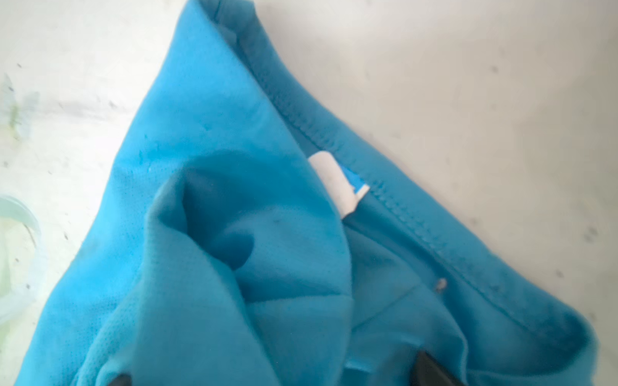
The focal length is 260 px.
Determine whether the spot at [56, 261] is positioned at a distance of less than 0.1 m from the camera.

No.

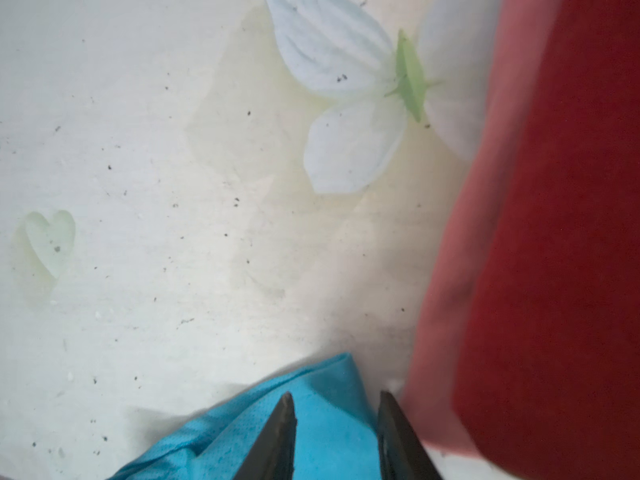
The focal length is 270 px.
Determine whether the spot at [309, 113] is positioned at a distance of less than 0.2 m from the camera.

Yes.

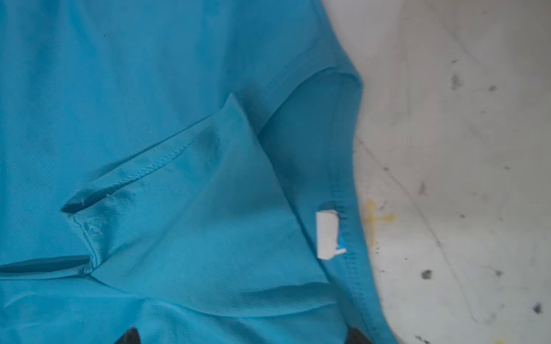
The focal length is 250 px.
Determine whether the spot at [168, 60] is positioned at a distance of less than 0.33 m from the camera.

Yes.

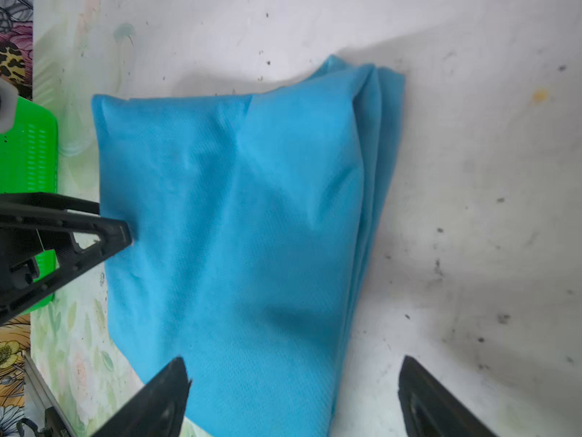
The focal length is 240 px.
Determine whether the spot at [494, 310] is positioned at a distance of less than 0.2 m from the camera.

Yes.

